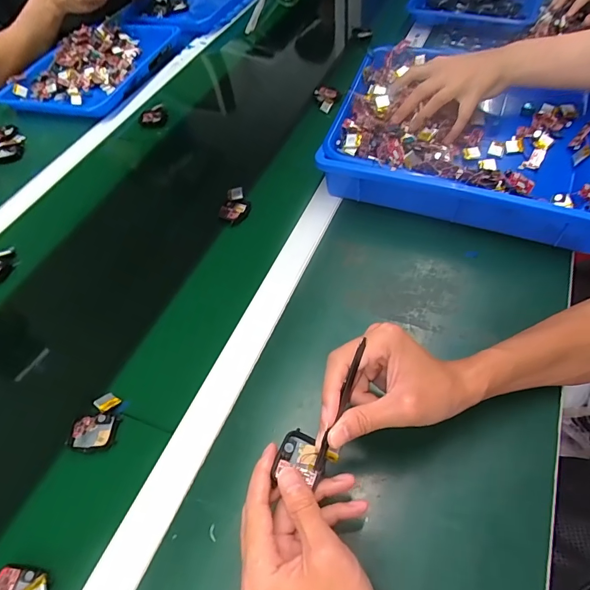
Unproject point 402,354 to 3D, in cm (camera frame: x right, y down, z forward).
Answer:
(8.3, 4.6, 30.6)

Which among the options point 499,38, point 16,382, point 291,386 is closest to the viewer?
point 291,386

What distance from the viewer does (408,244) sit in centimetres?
51.4

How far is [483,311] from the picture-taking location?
1.450 feet

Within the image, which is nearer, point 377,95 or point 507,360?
point 507,360

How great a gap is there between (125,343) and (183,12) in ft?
2.670

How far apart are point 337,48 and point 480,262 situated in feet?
5.531

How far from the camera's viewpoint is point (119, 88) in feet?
2.636

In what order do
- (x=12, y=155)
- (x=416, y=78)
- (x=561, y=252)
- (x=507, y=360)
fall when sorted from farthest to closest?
(x=12, y=155)
(x=416, y=78)
(x=561, y=252)
(x=507, y=360)

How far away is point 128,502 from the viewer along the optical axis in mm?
361

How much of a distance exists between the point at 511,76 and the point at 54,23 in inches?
37.23

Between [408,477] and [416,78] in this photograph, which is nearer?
[408,477]

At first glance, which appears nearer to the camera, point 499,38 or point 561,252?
point 561,252

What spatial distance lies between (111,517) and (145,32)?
98.7 centimetres

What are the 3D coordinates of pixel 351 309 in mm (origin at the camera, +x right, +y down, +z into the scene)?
(65, 17, 456)

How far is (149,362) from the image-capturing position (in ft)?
1.496

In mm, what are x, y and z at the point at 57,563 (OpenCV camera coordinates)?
(-198, 225, 335)

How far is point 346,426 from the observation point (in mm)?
295

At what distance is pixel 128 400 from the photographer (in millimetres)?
426

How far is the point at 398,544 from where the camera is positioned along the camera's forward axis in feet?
1.041

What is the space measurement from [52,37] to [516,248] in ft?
3.466

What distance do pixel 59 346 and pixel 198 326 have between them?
709 millimetres

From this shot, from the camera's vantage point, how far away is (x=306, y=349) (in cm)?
43.4
